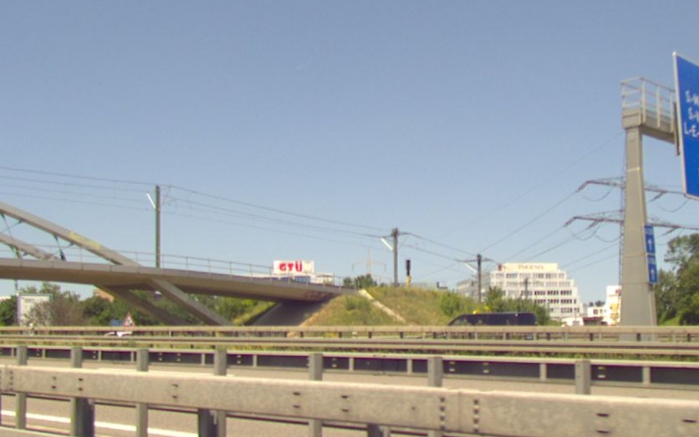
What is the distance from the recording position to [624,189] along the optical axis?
28.5m

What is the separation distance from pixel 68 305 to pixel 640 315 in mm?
33200

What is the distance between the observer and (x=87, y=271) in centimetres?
6615

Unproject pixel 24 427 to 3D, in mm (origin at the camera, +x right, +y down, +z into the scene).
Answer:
(-4803, 3008, 12899)

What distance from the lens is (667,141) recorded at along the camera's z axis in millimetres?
30624

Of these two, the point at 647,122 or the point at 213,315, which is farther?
the point at 213,315

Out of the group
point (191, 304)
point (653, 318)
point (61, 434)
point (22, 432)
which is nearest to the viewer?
point (22, 432)

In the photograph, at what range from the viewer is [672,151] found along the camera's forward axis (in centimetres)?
3006

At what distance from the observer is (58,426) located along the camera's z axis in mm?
12878

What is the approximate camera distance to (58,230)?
65692 millimetres

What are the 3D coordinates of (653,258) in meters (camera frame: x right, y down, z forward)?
(9.55, 1.26, 27.96)

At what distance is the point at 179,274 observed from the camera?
71168 millimetres

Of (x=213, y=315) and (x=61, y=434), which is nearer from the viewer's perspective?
(x=61, y=434)

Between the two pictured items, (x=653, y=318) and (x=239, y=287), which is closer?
(x=653, y=318)

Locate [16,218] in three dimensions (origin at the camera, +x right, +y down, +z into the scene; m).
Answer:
(-23.81, 0.10, 63.80)

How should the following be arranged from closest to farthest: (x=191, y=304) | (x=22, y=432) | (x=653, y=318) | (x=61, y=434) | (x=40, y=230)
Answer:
(x=22, y=432) → (x=61, y=434) → (x=653, y=318) → (x=40, y=230) → (x=191, y=304)

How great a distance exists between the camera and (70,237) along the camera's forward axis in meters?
66.2

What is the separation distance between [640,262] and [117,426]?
64.9ft

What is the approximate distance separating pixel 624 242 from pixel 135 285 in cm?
5073

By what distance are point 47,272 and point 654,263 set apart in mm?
48062

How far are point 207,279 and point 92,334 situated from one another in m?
33.7

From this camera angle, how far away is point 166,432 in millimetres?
12071

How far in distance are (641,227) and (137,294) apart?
190 feet
